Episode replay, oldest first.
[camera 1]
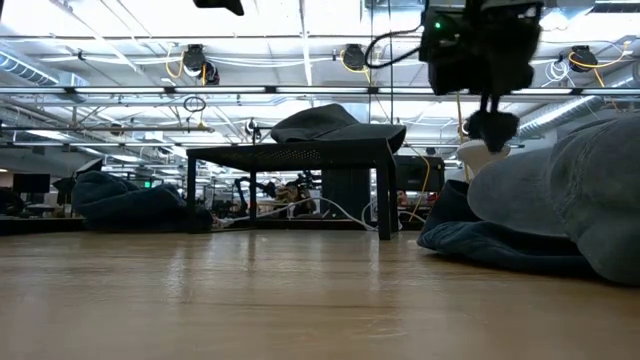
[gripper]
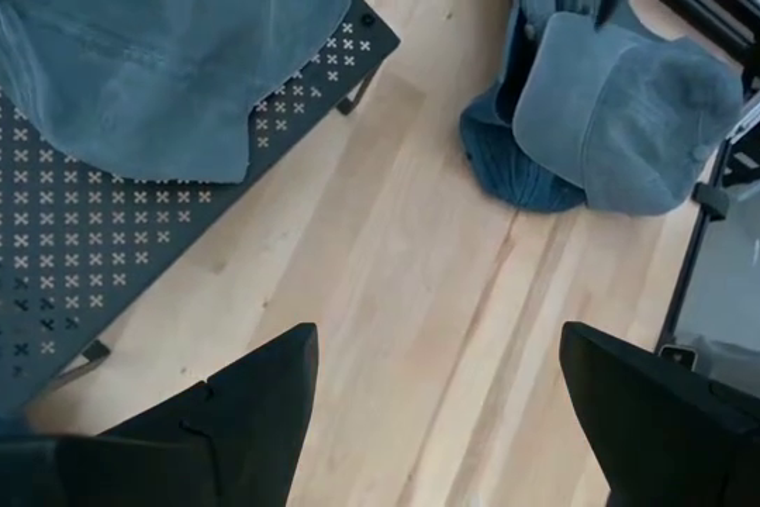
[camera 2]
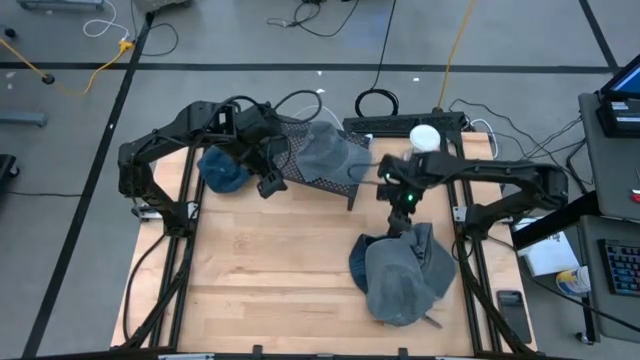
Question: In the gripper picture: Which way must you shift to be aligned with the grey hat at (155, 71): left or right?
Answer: left

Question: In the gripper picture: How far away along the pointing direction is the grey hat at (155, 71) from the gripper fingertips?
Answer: 12.8cm

